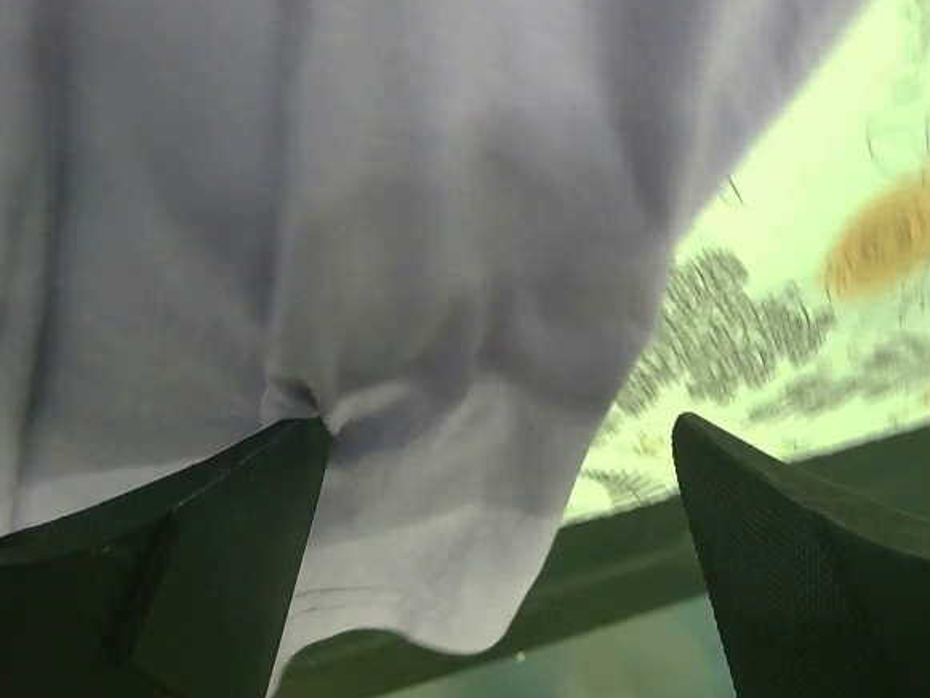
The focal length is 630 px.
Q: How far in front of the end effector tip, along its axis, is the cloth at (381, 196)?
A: 1.0 cm
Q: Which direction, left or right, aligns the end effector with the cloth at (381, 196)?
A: Left
